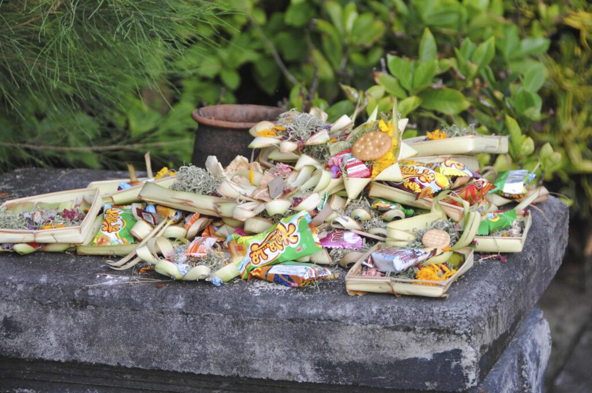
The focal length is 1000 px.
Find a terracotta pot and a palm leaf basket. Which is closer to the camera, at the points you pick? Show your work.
Terracotta pot: at (226, 130), depth ≈ 143.4 cm
Palm leaf basket: at (402, 284), depth ≈ 111.6 cm
Compare the depths: 111.6 < 143.4
Closer to the camera: palm leaf basket
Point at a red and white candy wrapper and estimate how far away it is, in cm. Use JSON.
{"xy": [399, 259], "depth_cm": 114.0}
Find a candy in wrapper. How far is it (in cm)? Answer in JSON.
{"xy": [275, 244], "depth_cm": 118.3}
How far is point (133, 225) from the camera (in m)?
1.267
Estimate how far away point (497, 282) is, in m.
1.161
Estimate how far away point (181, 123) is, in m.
1.881
